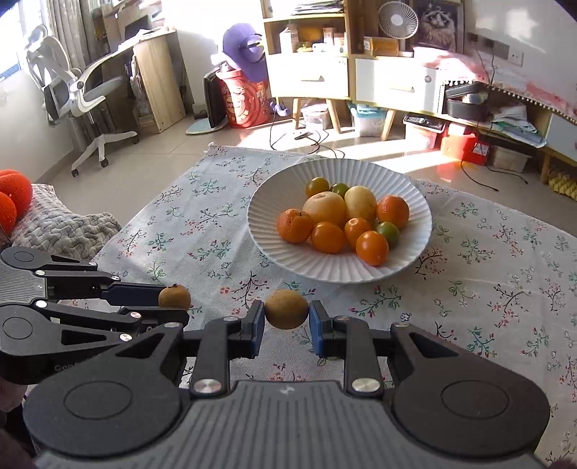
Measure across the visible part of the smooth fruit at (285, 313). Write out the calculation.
Physical span ≈ 2.2 cm
Edge pixels: (285, 329), (287, 289)
Span in pixels = √((287 - 285)² + (329 - 289)²) = 40 px
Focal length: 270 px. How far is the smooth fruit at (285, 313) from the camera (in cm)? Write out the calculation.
Depth = focal length × physical span / span in pixels = 270 × 2.2 / 40 = 14.8 cm
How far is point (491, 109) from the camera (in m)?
0.78
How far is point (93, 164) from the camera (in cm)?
150.0
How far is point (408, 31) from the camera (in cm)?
77.0
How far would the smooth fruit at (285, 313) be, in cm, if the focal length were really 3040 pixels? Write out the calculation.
Depth = focal length × physical span / span in pixels = 3040 × 2.2 / 40 = 167.2 cm
